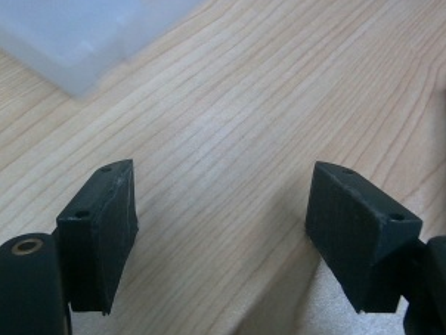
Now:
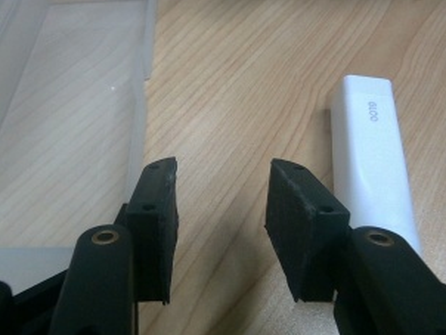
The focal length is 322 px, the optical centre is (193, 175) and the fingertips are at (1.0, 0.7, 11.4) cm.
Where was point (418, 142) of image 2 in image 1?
out of view
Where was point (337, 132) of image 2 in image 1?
out of view
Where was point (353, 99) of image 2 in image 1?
out of view
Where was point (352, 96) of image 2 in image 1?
out of view
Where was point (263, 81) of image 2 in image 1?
[376, 53]
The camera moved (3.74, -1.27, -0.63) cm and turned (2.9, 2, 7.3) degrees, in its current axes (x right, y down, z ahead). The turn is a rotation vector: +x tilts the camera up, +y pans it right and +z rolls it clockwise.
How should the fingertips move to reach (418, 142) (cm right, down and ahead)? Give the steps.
Match in image 1: out of view, so can't triangulate
Depth by eye ~ 13.9 cm
Right of the camera = (x - centre x) * depth / focal length = (418 - 193) * 13.9 / 322 = 9.7 cm
Down from the camera = (y - centre y) * depth / focal length = (142 - 175) * 13.9 / 322 = -1.4 cm
Offset = (right, down, depth) - fingertips = (9.7, -1.4, 13.9) - (1.0, 0.7, 11.4) = (8.7, -2.1, 2.5) cm
Between the fingers? no
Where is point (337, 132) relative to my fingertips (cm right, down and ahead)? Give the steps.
Match in image 1: out of view, so can't triangulate
Depth by eye ~ 13.0 cm
Right of the camera = (x - centre x) * depth / focal length = (337 - 193) * 13.0 / 322 = 5.8 cm
Down from the camera = (y - centre y) * depth / focal length = (132 - 175) * 13.0 / 322 = -1.7 cm
Offset = (right, down, depth) - fingertips = (5.8, -1.7, 13.0) - (1.0, 0.7, 11.4) = (4.8, -2.4, 1.6) cm
Between the fingers? no
